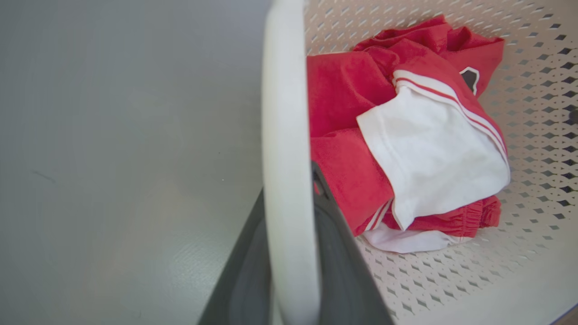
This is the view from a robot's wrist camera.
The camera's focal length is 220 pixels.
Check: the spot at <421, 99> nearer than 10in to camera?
yes
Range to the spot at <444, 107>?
13.8cm
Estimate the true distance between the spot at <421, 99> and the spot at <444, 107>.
1.7cm
